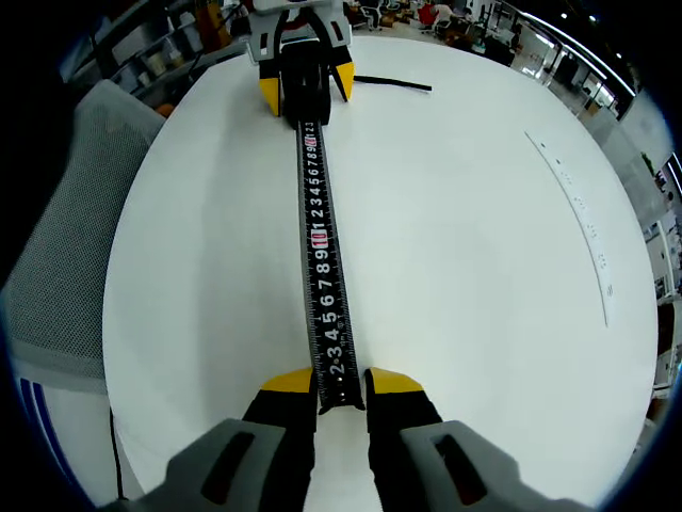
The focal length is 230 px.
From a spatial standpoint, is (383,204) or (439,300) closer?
(439,300)

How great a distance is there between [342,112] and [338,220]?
0.143m

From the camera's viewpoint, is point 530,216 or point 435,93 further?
point 435,93

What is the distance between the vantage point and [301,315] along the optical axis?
0.460 feet

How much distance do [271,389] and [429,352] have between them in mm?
101

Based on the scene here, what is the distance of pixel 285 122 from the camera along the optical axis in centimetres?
20.6

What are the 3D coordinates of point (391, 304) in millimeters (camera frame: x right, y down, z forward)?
(31, 26, 142)

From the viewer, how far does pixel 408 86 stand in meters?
0.230

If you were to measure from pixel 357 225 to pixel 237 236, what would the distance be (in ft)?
0.304

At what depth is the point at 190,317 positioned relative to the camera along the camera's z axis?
13.9 centimetres

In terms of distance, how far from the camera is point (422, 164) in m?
0.181

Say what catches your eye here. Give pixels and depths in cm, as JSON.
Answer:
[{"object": "case", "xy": [306, 80], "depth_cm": 15.1}, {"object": "blade", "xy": [321, 245], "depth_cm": 14.3}]

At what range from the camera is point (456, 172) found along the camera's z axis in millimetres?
179

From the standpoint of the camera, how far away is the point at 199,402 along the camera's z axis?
0.384ft

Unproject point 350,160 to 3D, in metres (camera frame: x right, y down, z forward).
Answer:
(0.006, -0.090, 0.182)

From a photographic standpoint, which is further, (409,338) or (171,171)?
(171,171)

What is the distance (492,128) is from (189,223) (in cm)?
37.1

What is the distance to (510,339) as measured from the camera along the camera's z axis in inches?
5.10
